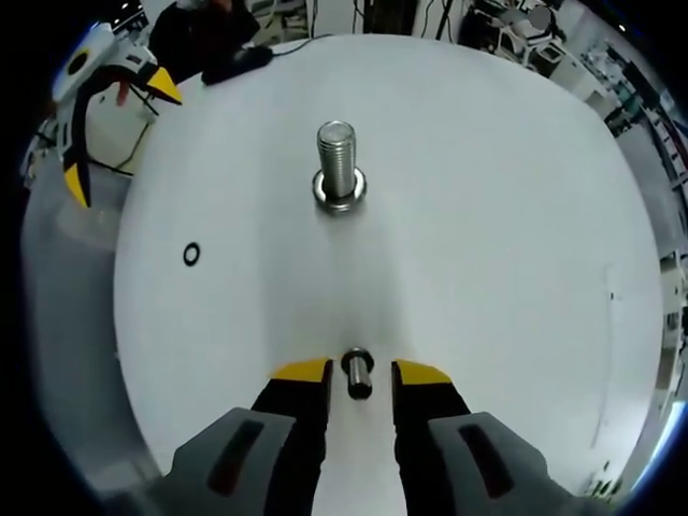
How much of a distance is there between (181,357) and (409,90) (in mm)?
336

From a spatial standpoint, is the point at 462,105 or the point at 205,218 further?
the point at 462,105

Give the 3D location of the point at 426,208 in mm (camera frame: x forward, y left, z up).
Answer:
(160, -54, 40)

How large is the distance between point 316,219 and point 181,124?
24.7 cm

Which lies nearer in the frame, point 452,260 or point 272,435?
point 272,435

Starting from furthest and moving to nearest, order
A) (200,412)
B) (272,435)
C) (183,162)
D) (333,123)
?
(183,162)
(200,412)
(333,123)
(272,435)

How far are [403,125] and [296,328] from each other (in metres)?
0.192

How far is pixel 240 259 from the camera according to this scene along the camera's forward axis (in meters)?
0.150

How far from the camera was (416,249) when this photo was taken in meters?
0.153

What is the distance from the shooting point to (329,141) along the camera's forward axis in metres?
0.095

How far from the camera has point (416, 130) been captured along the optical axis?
178 millimetres

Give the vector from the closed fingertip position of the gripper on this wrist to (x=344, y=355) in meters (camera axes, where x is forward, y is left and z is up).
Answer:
(0.011, 0.009, 0.003)

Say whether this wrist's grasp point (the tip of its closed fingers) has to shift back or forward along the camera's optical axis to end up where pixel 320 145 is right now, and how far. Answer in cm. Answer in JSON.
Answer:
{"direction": "back", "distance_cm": 2.6}

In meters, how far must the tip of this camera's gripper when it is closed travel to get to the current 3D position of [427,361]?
0.047

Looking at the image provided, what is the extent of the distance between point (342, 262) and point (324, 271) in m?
0.013

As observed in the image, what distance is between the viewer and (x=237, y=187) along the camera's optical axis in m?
0.164

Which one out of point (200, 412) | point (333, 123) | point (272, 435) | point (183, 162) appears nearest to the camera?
point (272, 435)

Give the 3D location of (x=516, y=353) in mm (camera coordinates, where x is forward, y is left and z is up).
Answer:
(135, -129, -71)

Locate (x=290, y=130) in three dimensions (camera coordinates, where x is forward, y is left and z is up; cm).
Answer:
(17.7, 5.6, 11.9)

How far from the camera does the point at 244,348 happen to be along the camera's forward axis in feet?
0.448

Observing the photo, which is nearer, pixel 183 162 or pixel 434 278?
pixel 434 278

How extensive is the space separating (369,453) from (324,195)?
185mm

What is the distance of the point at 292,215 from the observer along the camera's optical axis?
15.8 cm

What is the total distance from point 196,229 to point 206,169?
62mm

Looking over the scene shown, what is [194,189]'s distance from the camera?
0.164m

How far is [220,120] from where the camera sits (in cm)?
18.4

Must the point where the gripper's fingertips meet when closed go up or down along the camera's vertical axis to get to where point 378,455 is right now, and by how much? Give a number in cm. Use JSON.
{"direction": "down", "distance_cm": 7.6}
